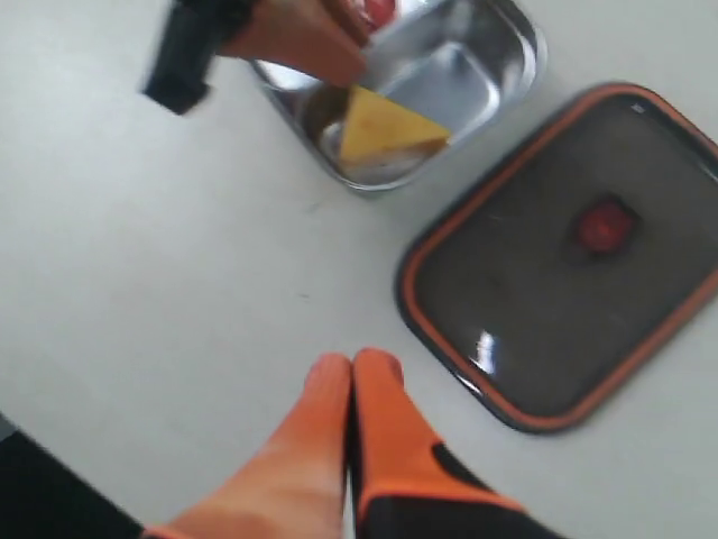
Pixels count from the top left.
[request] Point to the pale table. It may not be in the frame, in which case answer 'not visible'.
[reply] (x=168, y=247)
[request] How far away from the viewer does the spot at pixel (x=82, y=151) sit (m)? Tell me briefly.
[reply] From the lens, the spot at pixel (x=82, y=151) is about 0.393 metres away.
